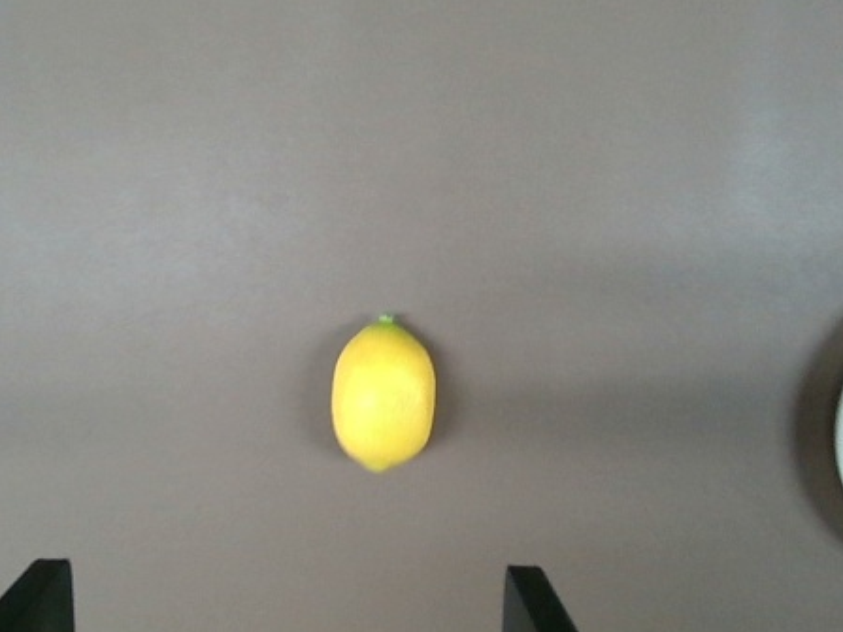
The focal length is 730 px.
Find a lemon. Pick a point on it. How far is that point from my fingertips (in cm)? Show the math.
Where the fingertips would meet: pixel (290, 601), depth: about 16.4 cm
Lemon: pixel (381, 400), depth: about 42.1 cm
Ahead = object depth - fingertip depth = 42.1 - 16.4 = 25.7 cm
Right of the fingertips: about 3.7 cm
Down from the fingertips: about -1.9 cm
Distance = sqrt(ahead^2 + right^2 + down^2) = sqrt(25.7^2 + 3.7^2 + (-1.9)^2) = 26.0 cm
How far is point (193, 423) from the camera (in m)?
0.49
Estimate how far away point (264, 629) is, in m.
0.50
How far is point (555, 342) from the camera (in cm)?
46.8
